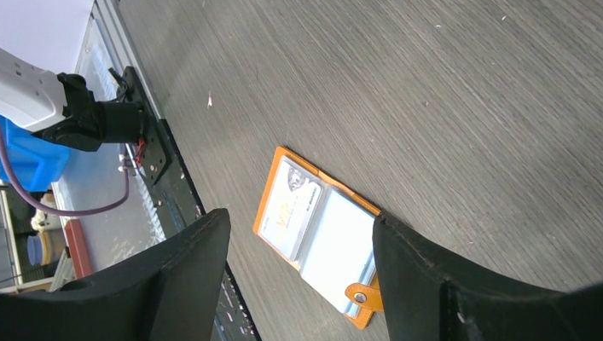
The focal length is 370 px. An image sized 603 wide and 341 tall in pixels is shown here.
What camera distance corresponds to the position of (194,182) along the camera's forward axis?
495mm

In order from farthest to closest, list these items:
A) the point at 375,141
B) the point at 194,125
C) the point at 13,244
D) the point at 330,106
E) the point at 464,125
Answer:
the point at 13,244, the point at 194,125, the point at 330,106, the point at 375,141, the point at 464,125

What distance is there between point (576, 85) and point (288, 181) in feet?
0.764

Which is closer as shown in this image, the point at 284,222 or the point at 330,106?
the point at 330,106

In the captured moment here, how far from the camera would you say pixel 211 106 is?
0.459m

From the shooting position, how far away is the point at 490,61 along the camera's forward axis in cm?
23.5

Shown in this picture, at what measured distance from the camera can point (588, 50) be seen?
201 millimetres

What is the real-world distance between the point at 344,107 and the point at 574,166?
0.170 meters

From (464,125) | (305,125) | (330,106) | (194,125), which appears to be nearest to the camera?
(464,125)

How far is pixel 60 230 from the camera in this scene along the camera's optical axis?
132.81 inches

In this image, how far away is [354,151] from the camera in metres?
0.313

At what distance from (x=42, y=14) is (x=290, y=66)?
1.951 ft

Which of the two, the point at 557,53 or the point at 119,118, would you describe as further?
the point at 119,118

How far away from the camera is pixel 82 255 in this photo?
0.797 metres

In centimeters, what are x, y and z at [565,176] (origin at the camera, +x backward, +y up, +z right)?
(-21.1, -0.4, 15.3)

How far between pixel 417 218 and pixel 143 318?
9.29 inches

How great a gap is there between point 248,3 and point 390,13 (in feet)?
0.591

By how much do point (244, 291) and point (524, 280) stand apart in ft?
0.980

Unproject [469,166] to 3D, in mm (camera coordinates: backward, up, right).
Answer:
(-248, 3, 114)

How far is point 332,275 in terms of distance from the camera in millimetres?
324

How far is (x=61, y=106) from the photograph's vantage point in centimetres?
45.1

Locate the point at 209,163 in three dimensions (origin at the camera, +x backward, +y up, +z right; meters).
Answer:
(-0.468, 0.009, -0.116)

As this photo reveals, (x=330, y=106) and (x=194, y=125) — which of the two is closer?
(x=330, y=106)
